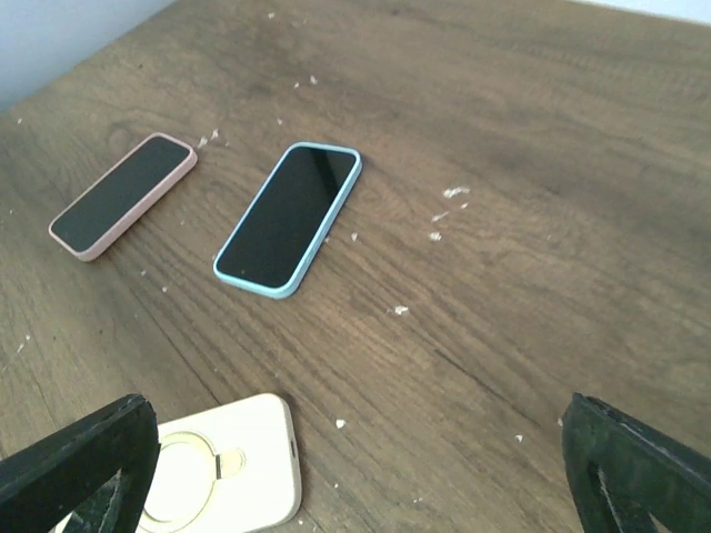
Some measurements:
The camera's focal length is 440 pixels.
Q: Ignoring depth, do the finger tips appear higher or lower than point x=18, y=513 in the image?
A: Higher
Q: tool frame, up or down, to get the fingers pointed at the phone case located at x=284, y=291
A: Down
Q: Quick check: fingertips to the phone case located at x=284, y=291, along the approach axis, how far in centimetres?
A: Around 21.2 cm
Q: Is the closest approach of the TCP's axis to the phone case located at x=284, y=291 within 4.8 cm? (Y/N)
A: N
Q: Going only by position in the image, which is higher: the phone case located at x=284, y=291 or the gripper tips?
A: The phone case located at x=284, y=291
